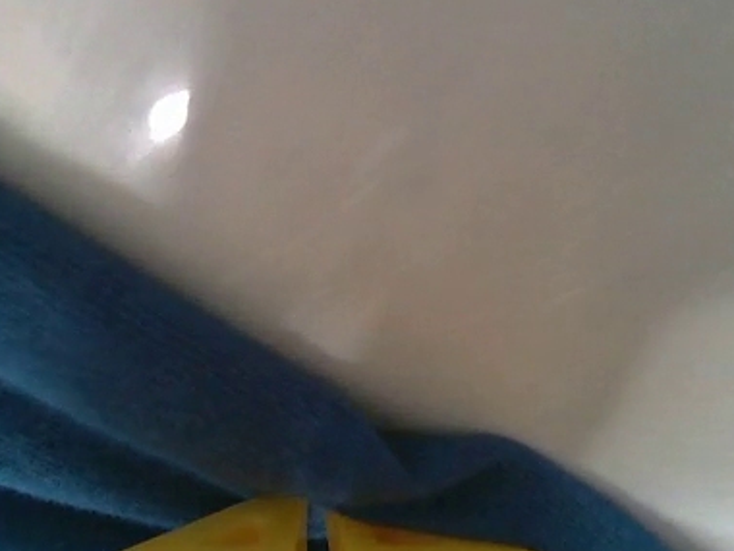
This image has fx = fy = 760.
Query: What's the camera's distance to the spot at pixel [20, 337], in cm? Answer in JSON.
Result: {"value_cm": 6.6}
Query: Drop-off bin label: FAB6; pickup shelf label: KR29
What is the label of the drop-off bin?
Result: It is FAB6.
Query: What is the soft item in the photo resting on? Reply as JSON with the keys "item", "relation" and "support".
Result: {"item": "blue cloth", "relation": "on", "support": "pale shiny surface"}
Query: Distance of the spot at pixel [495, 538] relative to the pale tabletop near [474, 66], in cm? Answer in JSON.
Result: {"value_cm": 5.0}
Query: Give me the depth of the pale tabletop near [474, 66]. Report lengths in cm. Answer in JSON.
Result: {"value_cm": 4.6}
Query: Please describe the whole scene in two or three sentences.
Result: A dark blue cloth with soft folds lies across the lower left of a pale, shiny surface. A bright spot of light reflects off the surface near the upper left. The yellow tips of a gripper show at the bottom edge, and the picture is a little blurry.
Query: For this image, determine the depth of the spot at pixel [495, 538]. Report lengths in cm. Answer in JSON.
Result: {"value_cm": 7.7}
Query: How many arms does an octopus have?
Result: An octopus has eight arms.
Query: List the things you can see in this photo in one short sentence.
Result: I can see a blue cloth, a pale shiny surface and two yellow gripper fingers.
